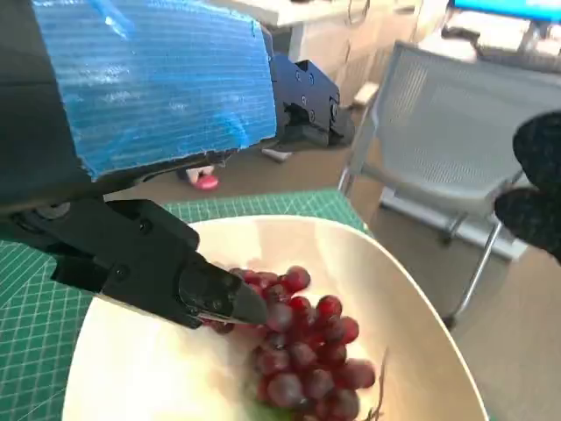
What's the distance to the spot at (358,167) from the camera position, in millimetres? about 1129 millimetres
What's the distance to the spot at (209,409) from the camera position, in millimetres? about 225 millimetres
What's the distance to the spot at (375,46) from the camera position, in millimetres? about 2414 millimetres
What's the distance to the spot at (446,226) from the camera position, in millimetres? about 1804 millimetres
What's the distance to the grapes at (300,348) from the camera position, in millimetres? about 228 millimetres
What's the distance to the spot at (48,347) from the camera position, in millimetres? about 247 millimetres
